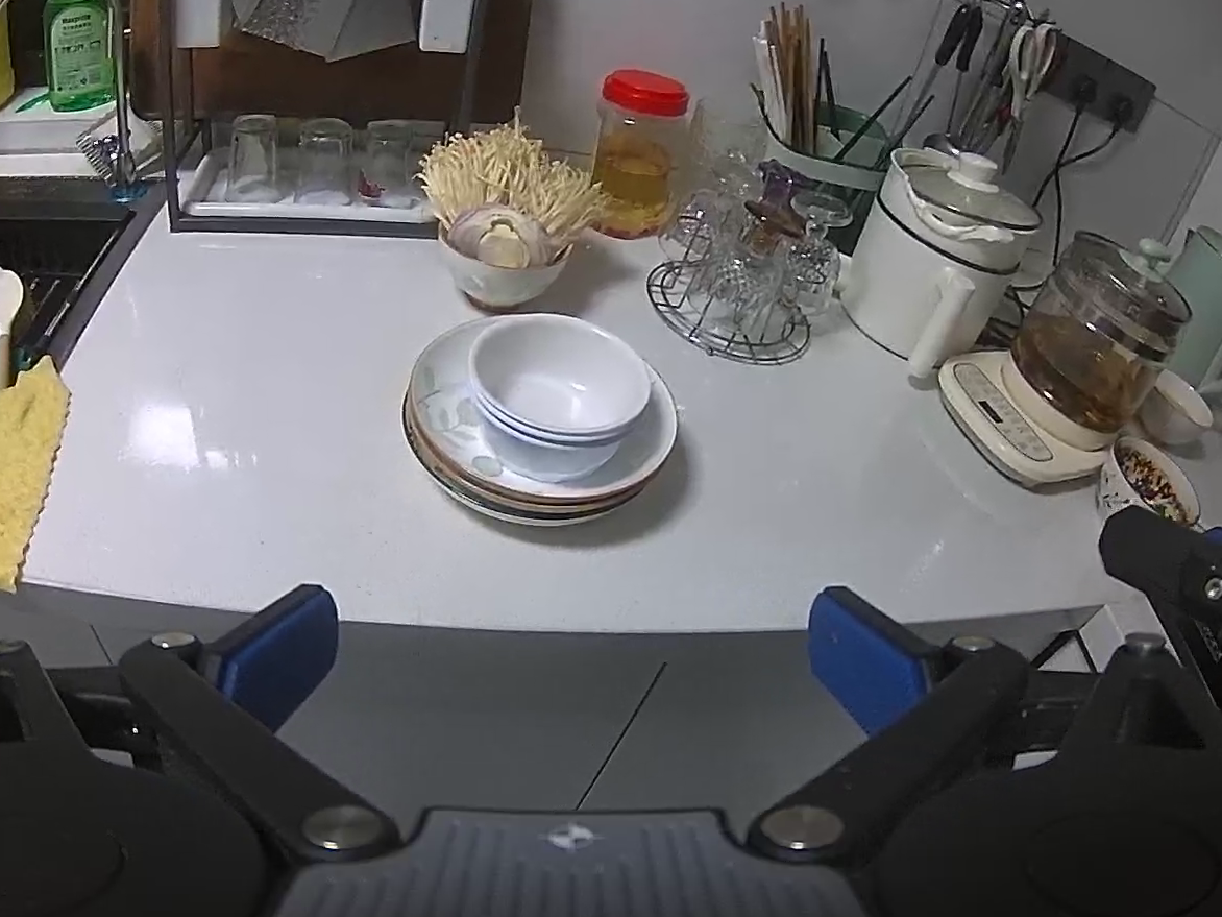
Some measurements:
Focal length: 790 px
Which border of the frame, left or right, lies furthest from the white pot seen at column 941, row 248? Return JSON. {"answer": "left"}
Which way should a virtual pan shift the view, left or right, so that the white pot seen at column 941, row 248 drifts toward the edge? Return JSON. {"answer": "left"}
